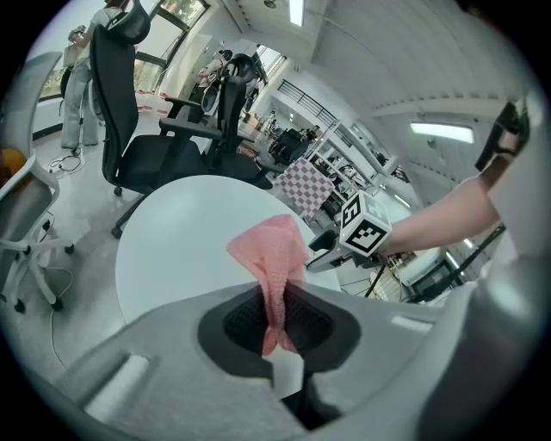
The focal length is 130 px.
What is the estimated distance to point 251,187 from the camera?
0.418 meters

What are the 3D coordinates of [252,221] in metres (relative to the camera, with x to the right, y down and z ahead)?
(-0.053, 0.010, 0.308)

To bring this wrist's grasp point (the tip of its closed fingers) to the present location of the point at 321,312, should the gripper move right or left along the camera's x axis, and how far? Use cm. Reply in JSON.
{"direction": "right", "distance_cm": 1.8}

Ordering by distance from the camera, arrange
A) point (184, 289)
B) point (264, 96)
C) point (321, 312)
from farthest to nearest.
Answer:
1. point (264, 96)
2. point (184, 289)
3. point (321, 312)

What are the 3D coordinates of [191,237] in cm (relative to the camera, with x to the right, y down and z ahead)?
(-13.3, 3.2, 18.6)

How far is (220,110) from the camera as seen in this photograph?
730 millimetres

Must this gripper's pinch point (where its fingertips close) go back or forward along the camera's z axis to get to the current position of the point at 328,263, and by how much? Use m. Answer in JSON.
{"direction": "forward", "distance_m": 0.140}

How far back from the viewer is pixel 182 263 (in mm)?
151

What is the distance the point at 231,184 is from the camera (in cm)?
35.5

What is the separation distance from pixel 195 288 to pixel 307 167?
5.736 ft

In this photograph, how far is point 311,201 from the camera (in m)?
1.754

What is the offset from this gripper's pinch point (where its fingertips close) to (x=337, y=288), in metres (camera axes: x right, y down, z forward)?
(0.166, 0.144, 0.208)

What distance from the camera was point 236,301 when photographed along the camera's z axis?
6.7 cm

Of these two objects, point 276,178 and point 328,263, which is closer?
point 328,263

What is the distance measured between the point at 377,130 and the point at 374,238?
429.4 centimetres

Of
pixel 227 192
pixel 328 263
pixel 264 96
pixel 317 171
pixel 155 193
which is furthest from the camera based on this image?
pixel 264 96

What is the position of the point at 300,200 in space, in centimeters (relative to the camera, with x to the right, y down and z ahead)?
(36.7, -24.3, 180.2)

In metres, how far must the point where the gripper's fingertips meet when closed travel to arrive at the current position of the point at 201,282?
0.120

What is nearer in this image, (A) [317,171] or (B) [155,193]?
(B) [155,193]

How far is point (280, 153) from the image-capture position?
9.552 feet

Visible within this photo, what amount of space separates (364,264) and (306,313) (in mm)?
232

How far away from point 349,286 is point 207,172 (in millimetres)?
2164

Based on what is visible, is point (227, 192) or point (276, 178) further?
point (276, 178)

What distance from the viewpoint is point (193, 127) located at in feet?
1.202

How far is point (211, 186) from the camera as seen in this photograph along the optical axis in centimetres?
29.9

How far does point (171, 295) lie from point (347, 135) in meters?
3.505

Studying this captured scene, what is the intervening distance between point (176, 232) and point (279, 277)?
17.8 centimetres
